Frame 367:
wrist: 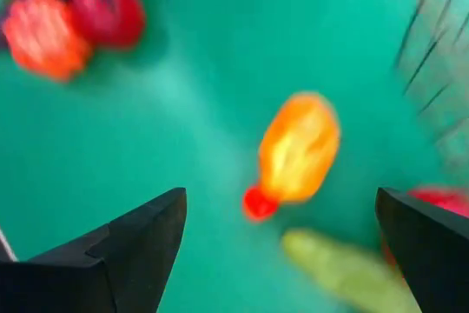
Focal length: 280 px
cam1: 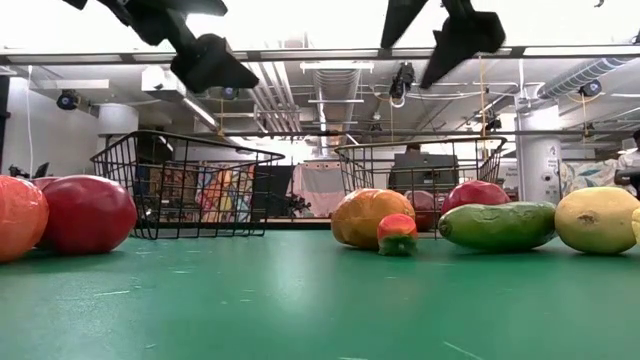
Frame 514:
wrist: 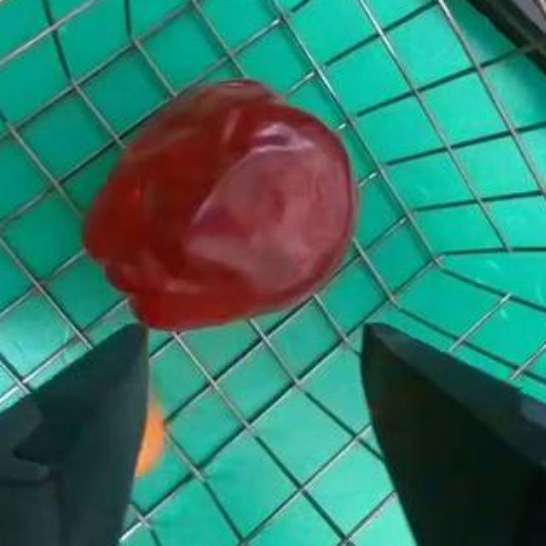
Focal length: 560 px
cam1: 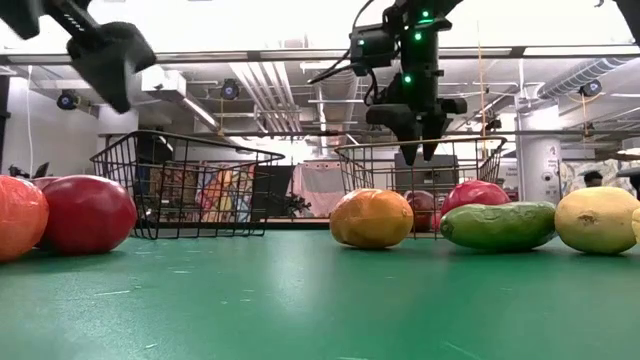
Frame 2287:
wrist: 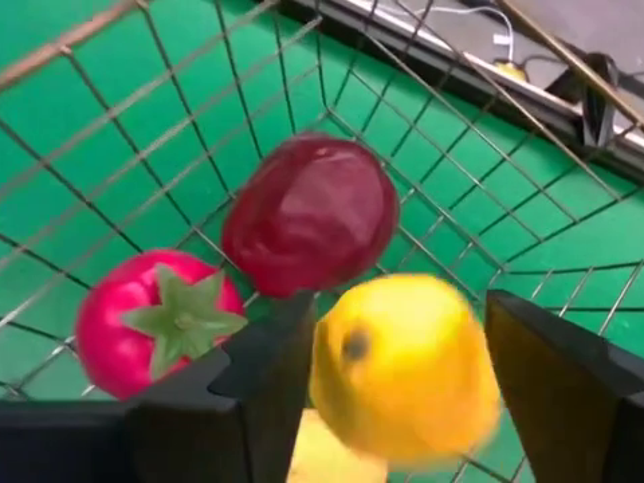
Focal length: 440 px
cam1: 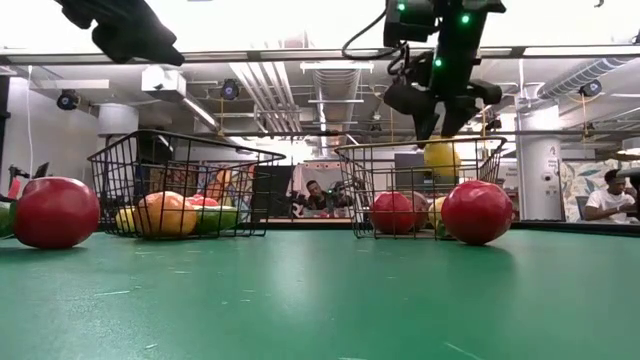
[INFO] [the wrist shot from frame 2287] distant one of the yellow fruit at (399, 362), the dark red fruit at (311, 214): the dark red fruit
